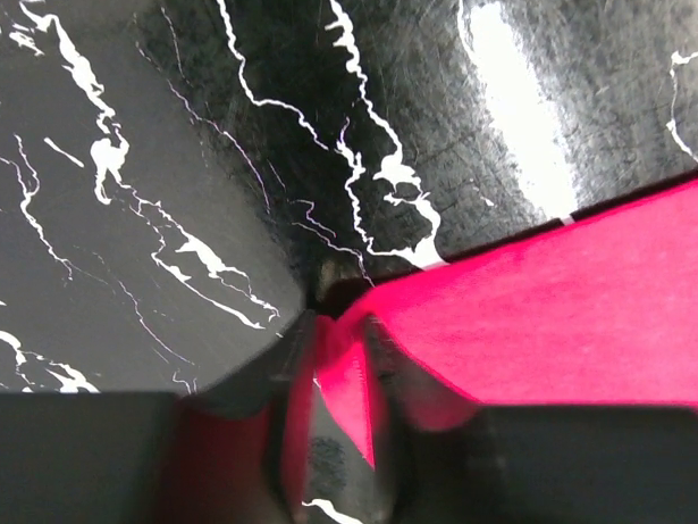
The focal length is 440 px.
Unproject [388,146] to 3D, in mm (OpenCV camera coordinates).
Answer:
(11, -31, 119)

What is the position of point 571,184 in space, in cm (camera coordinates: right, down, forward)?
(6.2, -2.2, 12.4)

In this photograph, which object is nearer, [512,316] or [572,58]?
[572,58]

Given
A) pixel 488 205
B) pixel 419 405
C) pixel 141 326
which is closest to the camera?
pixel 419 405

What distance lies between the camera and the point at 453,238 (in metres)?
0.134

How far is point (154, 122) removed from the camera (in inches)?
4.63

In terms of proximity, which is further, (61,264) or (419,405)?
(61,264)

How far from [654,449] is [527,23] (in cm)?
10.1

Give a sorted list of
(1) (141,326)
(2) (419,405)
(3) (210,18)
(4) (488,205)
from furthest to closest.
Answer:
(1) (141,326), (4) (488,205), (3) (210,18), (2) (419,405)

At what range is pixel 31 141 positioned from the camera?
12.2 centimetres

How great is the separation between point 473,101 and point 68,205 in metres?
0.120

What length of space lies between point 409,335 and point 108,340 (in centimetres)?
11.1

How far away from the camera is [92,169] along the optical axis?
0.126 m

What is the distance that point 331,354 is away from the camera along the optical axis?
0.493 ft

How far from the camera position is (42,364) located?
17.0 cm

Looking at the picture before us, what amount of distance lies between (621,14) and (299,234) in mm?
97

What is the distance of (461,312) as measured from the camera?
145 millimetres

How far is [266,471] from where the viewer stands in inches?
2.37

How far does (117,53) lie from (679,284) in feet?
0.572

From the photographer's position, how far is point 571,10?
0.101m

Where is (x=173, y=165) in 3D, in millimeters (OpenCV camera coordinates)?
(-50, -27, 124)

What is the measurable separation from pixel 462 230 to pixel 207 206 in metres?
0.076
